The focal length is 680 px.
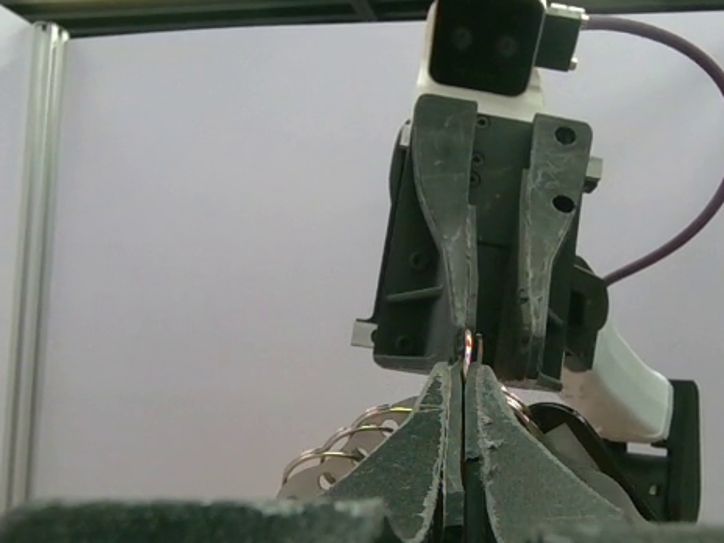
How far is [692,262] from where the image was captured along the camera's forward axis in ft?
2.583

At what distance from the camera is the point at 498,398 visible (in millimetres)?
116

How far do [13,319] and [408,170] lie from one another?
2.964 ft

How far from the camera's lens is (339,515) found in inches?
1.38

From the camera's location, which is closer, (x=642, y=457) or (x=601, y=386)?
(x=601, y=386)

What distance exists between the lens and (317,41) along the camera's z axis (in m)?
0.960

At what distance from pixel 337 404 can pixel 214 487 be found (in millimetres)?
201

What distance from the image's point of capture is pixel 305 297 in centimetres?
92.4

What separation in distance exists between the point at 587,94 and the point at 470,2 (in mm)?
655

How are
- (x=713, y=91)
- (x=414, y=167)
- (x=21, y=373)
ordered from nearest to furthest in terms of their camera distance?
(x=414, y=167)
(x=713, y=91)
(x=21, y=373)

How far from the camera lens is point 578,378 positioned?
42.4cm

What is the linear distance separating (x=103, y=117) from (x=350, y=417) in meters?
0.552

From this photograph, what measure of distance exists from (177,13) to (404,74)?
299.3cm

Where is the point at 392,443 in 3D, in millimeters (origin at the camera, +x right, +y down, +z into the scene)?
(5, 25, 98)

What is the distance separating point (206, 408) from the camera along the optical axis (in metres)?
0.942

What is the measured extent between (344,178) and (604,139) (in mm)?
347

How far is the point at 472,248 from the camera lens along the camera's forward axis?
0.652 feet

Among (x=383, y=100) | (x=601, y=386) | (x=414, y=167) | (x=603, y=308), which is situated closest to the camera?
(x=414, y=167)

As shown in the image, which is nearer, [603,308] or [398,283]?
[398,283]

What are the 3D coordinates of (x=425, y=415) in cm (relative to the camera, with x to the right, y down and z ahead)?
(1.0, 2.3, 10.8)

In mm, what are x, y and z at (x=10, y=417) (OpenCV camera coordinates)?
(-470, 200, 988)

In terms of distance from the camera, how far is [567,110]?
851 mm

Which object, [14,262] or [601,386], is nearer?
[601,386]
